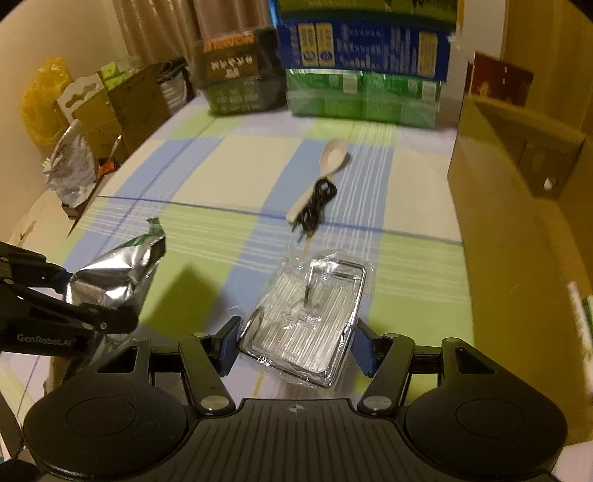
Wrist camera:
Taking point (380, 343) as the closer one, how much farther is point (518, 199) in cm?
4.3 cm.
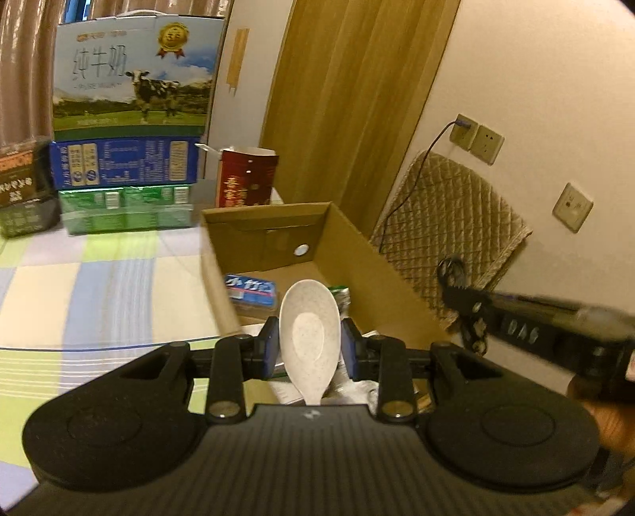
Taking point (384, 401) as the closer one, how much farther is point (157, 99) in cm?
29.6 cm.
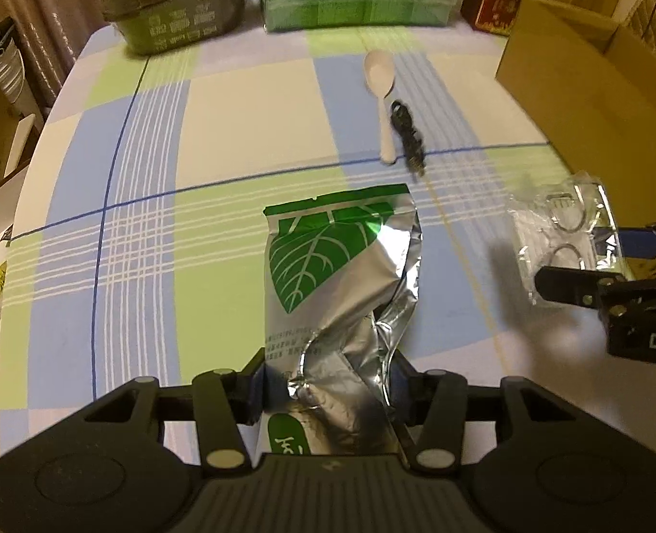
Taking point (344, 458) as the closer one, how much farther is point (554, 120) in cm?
24.3 cm.
